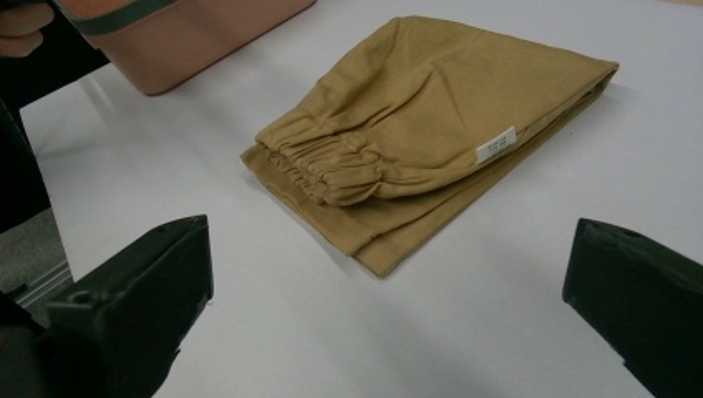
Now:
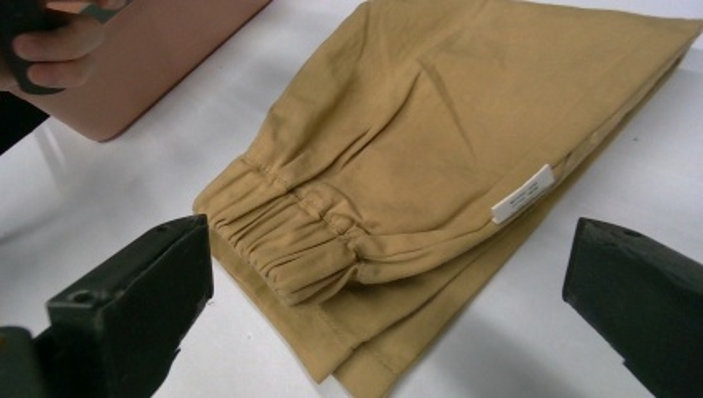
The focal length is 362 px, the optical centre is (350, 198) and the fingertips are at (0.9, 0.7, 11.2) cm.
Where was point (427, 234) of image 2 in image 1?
[430, 170]
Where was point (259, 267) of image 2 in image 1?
[316, 172]
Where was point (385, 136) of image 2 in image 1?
[404, 110]
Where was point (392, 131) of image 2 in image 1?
[409, 107]
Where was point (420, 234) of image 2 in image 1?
[425, 170]
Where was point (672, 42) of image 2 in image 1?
[596, 71]
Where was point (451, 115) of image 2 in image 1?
[452, 102]
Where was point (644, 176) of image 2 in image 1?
[575, 155]
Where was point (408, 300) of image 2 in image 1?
[412, 212]
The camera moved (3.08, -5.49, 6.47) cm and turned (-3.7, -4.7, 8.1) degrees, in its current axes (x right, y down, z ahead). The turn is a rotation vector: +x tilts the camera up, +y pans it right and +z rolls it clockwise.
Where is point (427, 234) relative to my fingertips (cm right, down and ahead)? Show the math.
In image 1: (430, 170)
Lens distortion: small
Without the rotation = (430, 170) rotated by (3.7, 4.7, -8.1) degrees = (456, 132)
Disparity in y = 132 − 234 = -102 px
Pixels from centre = 132 − 198 = -66 px
Depth = (focal length × move down − pixels from centre × move ahead) / disparity = (362 × (-5.49) − (-66) × 6.47) / (-102) = (-1987.38 − (-427.02)) / (-102) = -1560.36 / (-102) = 15.3 cm
Right of the camera = (x − centre x) × depth / focal length = (427 − 350) × 15.3 / 362 = 3.3 cm
Down from the camera = (y − centre y) × depth / focal length = (234 − 198) × 15.3 / 362 = 1.5 cm
From the fingertips = (right, down, depth) − fingertips = (3.3, 1.5, 15.3) − (0.9, 0.7, 11.2) = (2.4, 0.8, 4.1) cm
Between the fingers? no
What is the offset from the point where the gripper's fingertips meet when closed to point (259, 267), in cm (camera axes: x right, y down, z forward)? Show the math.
In image 1: (316, 172)
Lens distortion: small
Without the rotation = (316, 172) rotated by (3.7, 4.7, -8.1) degrees = (341, 152)
Disparity in y = 152 − 267 = -115 px
Pixels from centre = 152 − 198 = -46 px
Depth = (focal length × move down − pixels from centre × move ahead) / disparity = (362 × (-5.49) − (-46) × 6.47) / (-115) = (-1987.38 − (-297.62)) / (-115) = -1689.76 / (-115) = 14.7 cm
Right of the camera = (x − centre x) × depth / focal length = (259 − 350) × 14.7 / 362 = -3.7 cm
Down from the camera = (y − centre y) × depth / focal length = (267 − 198) × 14.7 / 362 = 2.8 cm
From the fingertips = (right, down, depth) − fingertips = (-3.7, 2.8, 14.7) − (0.9, 0.7, 11.2) = (-4.6, 2.1, 3.5) cm
Between the fingers? no
